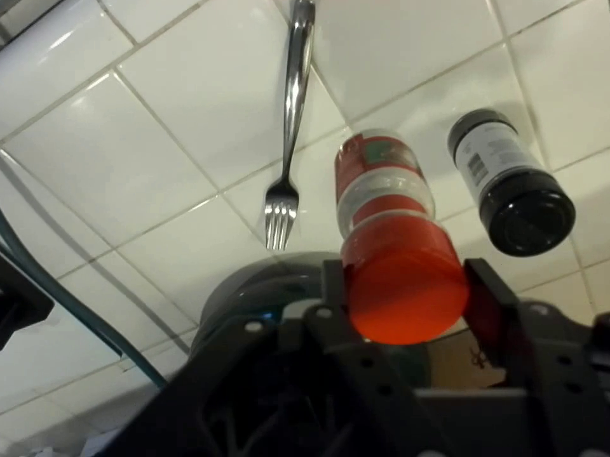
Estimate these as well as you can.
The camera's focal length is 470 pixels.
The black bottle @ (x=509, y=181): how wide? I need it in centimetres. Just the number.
4.0

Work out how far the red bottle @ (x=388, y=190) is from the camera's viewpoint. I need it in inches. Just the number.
7.3

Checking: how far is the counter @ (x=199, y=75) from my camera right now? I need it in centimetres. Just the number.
29.9

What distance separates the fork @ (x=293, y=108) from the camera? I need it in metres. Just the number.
0.304

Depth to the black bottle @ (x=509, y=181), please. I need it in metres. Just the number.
0.245

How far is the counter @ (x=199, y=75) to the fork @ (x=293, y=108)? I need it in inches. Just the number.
2.5

